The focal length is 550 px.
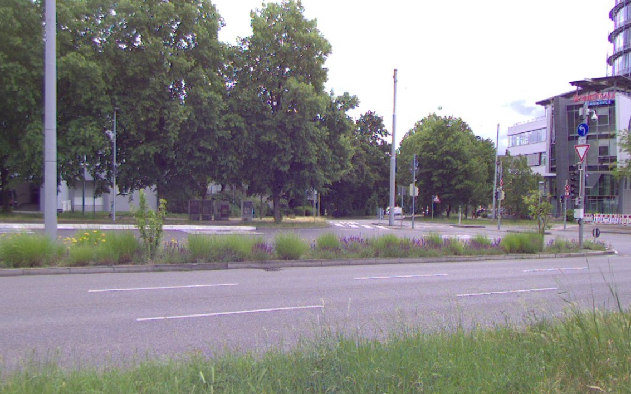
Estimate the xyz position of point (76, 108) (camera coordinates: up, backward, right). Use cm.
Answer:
(479, -3029, -1351)

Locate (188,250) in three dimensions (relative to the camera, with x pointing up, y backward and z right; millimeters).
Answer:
(-1391, -14644, -3451)

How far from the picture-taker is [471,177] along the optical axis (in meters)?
61.3

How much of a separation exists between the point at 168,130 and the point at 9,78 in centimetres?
819

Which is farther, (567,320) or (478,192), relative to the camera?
(478,192)

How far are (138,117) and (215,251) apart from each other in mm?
18462

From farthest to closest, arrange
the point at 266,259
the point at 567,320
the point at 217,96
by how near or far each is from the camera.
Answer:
the point at 217,96
the point at 266,259
the point at 567,320

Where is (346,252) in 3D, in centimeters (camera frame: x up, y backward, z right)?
(-169, -1719, 95)

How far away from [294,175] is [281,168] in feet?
3.35

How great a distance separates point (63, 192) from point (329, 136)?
27.1 m

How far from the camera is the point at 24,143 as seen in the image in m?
27.4

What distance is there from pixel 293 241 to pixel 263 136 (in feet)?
58.2

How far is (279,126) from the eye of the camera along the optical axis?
34150 millimetres

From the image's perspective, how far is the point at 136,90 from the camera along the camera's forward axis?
31.0m

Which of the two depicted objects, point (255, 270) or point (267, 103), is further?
point (267, 103)

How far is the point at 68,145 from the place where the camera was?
28945mm

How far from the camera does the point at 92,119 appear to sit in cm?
2840

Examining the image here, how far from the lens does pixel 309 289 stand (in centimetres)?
1029

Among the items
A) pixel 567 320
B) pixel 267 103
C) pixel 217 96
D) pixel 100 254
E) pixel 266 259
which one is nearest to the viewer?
pixel 567 320

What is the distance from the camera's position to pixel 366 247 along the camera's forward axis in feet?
58.2

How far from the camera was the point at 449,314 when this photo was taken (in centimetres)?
806

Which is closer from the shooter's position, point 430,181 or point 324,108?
point 324,108

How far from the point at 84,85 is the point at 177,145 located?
659 cm
